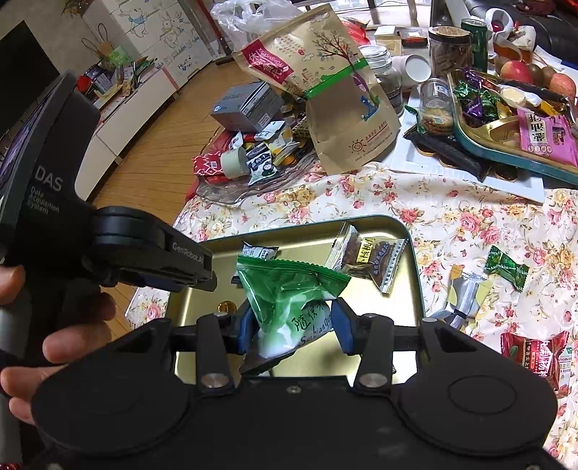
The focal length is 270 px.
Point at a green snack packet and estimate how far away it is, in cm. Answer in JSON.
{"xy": [288, 294], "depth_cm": 12.4}
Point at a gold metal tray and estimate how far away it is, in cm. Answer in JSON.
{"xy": [310, 242], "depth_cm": 34.0}
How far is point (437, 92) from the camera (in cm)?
33.9
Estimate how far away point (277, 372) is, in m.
0.268
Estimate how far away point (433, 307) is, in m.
0.252
